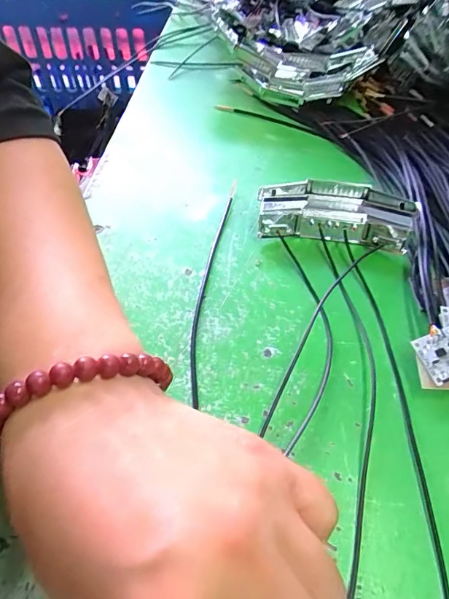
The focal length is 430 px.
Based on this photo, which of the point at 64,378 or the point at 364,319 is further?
the point at 364,319

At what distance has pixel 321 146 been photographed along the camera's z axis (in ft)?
1.220

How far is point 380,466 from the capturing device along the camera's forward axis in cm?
20.0

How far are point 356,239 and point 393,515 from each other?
16.8 centimetres

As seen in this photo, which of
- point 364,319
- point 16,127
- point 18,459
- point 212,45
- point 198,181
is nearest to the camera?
point 18,459

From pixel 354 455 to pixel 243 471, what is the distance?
89 mm

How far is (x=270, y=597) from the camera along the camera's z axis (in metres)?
0.115

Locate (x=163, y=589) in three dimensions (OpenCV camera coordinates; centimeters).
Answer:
(-1.5, 7.1, 10.7)

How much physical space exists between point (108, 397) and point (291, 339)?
0.124 meters

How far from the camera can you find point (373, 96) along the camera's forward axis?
0.400 m

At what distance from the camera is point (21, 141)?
0.222 meters

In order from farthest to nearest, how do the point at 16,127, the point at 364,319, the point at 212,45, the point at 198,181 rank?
1. the point at 212,45
2. the point at 198,181
3. the point at 364,319
4. the point at 16,127

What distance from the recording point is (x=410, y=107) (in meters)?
0.376

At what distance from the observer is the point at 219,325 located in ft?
0.818

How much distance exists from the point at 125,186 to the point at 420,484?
291 millimetres

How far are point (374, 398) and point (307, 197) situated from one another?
0.140 meters

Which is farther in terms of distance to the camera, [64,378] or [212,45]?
[212,45]

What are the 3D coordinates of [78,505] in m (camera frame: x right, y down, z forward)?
(-0.041, 0.057, 0.121)

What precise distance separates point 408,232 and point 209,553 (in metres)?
0.229

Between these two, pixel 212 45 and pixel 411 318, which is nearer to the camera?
pixel 411 318

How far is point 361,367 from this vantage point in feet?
0.763

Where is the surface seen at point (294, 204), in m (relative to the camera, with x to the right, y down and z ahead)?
(0.046, -0.063, 0.290)

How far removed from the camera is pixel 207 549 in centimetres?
11.1
